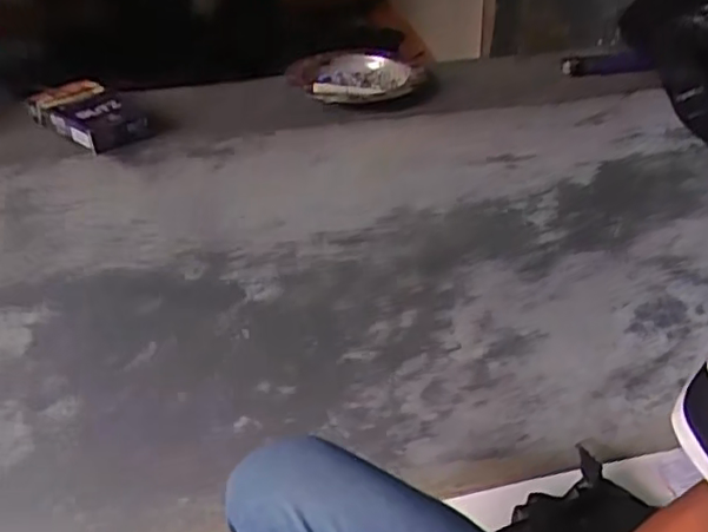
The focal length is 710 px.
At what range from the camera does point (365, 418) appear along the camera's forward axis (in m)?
0.78

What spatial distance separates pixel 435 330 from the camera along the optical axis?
2.395 ft

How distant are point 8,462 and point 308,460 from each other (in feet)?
1.11

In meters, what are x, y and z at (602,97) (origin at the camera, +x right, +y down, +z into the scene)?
(0.217, -0.147, 0.621)

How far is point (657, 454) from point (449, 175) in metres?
0.52

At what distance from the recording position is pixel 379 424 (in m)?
0.79

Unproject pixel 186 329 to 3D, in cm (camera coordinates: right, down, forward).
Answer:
(-15.3, 5.9, 66.2)

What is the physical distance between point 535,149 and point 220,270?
29.9cm

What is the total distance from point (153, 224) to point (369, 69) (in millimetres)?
234

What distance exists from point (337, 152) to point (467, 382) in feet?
1.07

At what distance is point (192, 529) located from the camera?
81.7 centimetres

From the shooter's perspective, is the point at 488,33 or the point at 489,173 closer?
the point at 489,173

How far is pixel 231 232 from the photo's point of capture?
624mm

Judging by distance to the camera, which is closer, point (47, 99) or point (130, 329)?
point (47, 99)

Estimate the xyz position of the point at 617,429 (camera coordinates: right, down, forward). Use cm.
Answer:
(33.2, 20.6, 87.1)

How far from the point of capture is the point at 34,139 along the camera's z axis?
22.31 inches

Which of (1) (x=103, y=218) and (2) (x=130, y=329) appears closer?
(1) (x=103, y=218)

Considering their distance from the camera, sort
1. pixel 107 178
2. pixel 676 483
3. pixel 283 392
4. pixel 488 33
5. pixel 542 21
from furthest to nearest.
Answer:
pixel 488 33 → pixel 542 21 → pixel 676 483 → pixel 283 392 → pixel 107 178

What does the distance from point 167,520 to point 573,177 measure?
0.57 m

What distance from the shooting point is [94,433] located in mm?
709

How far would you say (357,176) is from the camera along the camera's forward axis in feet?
2.02

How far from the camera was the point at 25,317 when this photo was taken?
62.2 centimetres

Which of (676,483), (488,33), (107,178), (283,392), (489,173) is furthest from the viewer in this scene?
(488,33)
